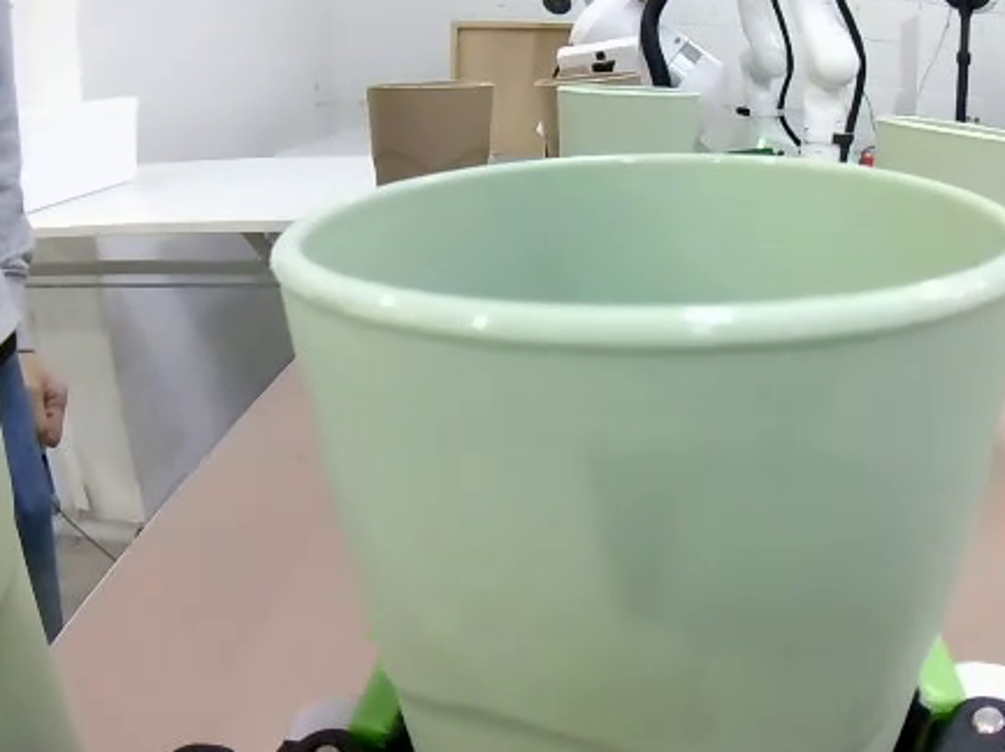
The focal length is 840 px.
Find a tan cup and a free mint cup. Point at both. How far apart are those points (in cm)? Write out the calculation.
Tan cup: pixel (428, 128), depth: about 52.6 cm
Free mint cup: pixel (655, 414), depth: about 5.8 cm
Difference in the image plane: about 20.4 cm
Depth difference = 52.6 - 5.8 = 46.8 cm
Total distance = sqrt(difference in the image plane^2 + depth difference^2) = sqrt(20.4^2 + 46.8^2) = 51.1 cm
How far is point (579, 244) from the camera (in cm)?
12.0
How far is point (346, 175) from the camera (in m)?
1.274
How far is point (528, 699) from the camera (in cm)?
7.4
